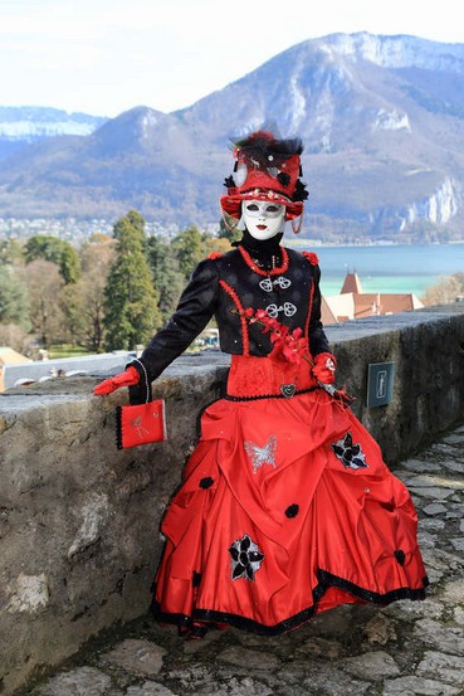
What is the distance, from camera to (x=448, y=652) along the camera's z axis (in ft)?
10.0

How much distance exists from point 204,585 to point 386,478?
77 centimetres

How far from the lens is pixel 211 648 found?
3.06 meters

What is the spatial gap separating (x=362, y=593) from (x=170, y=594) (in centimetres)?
64

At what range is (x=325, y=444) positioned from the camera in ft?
10.4

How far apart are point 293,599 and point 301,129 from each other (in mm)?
1747

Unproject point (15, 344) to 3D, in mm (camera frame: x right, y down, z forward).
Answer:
(-18219, -319, 77091)

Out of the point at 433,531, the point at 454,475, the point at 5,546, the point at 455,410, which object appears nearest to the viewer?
the point at 5,546

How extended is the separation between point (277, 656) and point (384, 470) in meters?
0.75

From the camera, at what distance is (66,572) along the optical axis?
290cm

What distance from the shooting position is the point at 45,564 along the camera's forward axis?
2811 millimetres

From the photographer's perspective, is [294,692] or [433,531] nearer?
[294,692]

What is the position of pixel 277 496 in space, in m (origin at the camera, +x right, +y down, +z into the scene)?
(0.15, 0.48, 2.99)

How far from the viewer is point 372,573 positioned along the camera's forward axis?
306 centimetres

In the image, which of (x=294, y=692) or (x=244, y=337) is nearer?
(x=294, y=692)

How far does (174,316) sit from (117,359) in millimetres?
66792

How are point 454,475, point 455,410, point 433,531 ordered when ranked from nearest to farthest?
point 433,531 → point 454,475 → point 455,410

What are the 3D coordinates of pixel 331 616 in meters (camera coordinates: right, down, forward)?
(0.36, 0.96, 3.30)

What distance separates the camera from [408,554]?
3230 millimetres

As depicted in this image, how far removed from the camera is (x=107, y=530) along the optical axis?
3072 mm

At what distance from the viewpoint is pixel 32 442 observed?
272 cm

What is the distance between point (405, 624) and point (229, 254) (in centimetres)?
147

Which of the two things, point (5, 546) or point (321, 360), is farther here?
point (321, 360)
